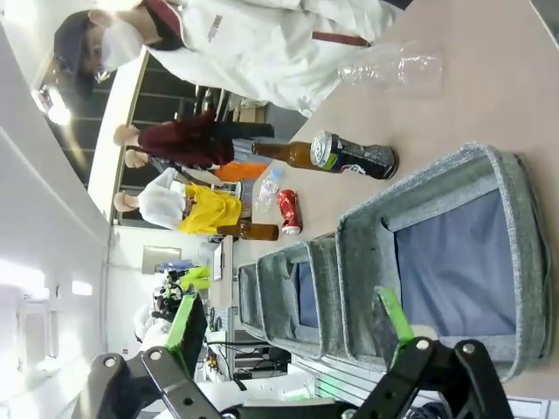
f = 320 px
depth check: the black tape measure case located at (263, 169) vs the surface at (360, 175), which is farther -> Not in view
